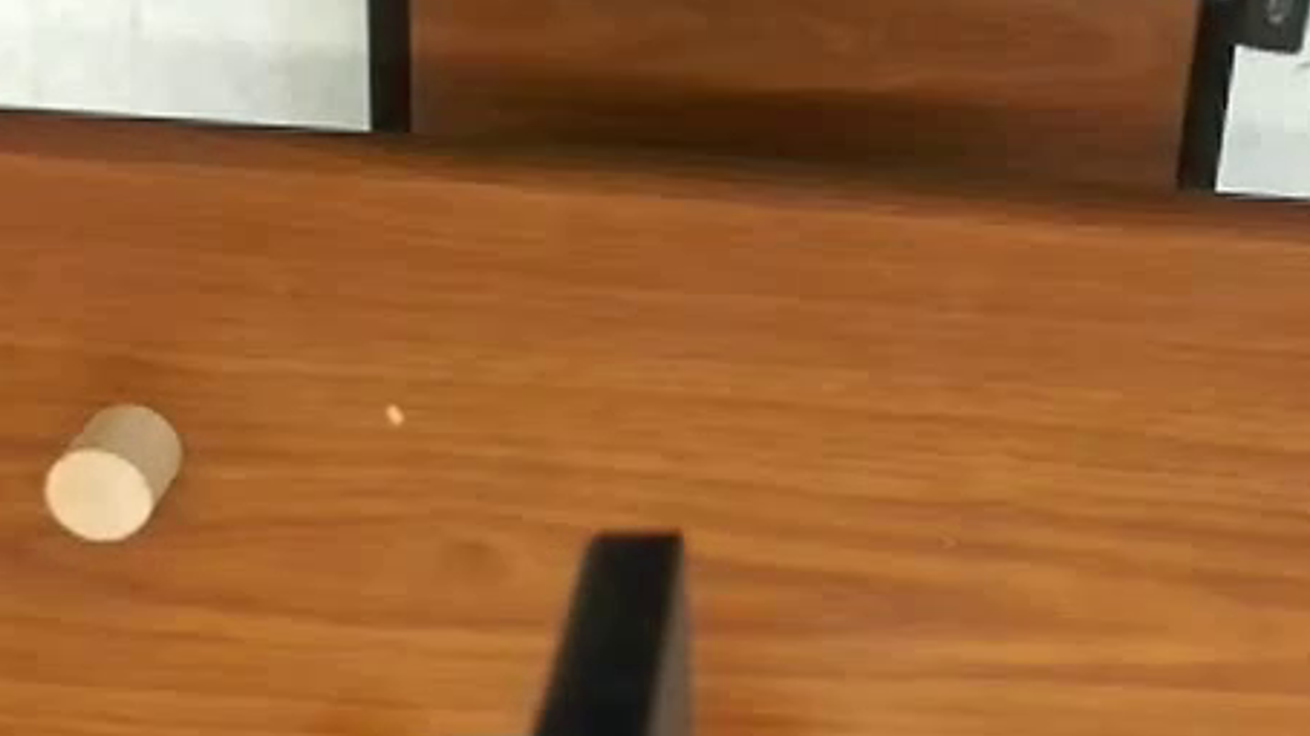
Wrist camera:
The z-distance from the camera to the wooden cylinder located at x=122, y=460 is 58.4 cm.
